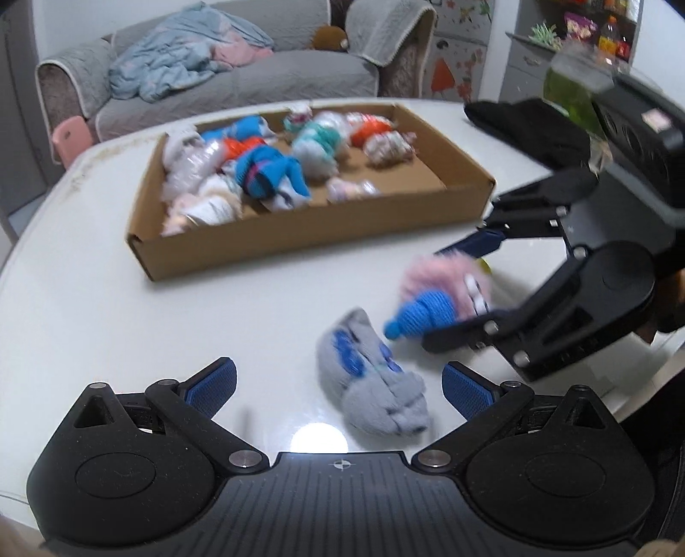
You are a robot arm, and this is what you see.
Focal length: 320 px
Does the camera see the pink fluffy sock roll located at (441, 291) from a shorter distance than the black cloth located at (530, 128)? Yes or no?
Yes.
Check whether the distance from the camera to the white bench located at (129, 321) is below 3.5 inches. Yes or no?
No.
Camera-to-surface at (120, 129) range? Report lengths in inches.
Approx. 35.0 inches.
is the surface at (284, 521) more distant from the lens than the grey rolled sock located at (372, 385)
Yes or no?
No.
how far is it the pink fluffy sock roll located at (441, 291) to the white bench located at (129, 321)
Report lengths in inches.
Approx. 9.1 inches.
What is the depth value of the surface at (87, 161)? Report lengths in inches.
Approx. 16.0 inches.
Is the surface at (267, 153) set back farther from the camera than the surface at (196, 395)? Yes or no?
Yes.
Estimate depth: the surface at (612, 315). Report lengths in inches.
Approx. 4.1 inches.
